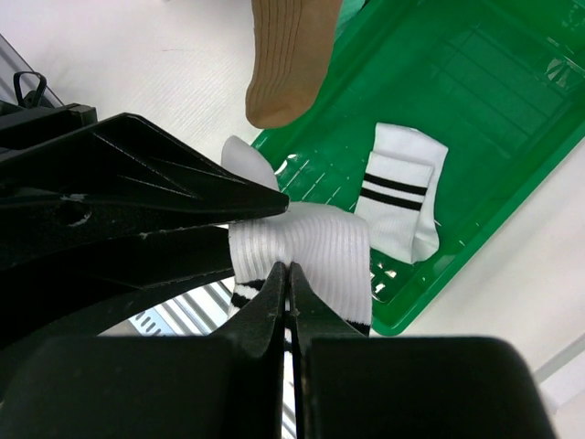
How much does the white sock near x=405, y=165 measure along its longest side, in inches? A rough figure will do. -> 6 inches
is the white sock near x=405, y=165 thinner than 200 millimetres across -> Yes
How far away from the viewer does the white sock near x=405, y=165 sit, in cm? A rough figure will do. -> 40 centimetres
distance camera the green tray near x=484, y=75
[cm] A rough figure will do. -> 40 centimetres
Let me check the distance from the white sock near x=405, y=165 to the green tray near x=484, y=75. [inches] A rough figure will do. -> 5 inches
